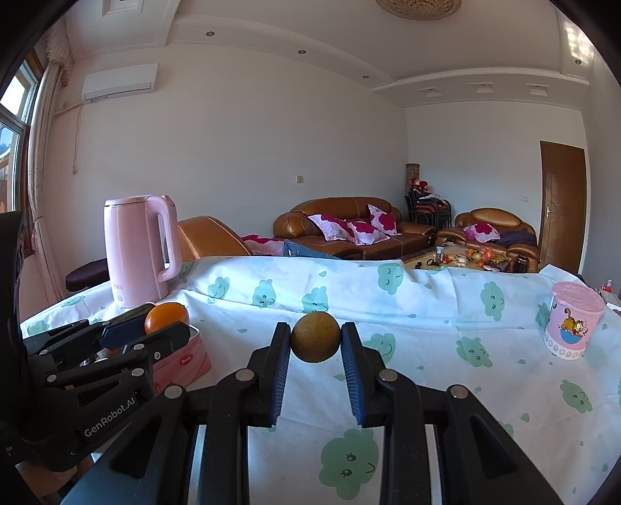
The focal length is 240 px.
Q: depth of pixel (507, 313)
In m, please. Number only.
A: 0.271
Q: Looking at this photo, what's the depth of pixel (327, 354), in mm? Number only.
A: 112
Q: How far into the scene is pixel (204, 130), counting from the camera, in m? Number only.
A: 1.921
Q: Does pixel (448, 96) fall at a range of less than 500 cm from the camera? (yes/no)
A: yes
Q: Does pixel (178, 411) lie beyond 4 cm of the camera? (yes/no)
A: yes
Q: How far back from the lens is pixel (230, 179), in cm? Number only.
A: 222.7
